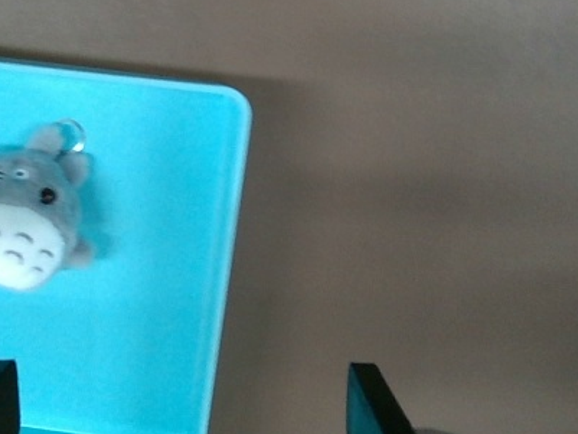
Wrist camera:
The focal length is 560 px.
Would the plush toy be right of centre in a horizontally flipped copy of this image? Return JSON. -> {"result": "yes"}
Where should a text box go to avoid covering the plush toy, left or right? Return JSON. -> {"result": "right"}
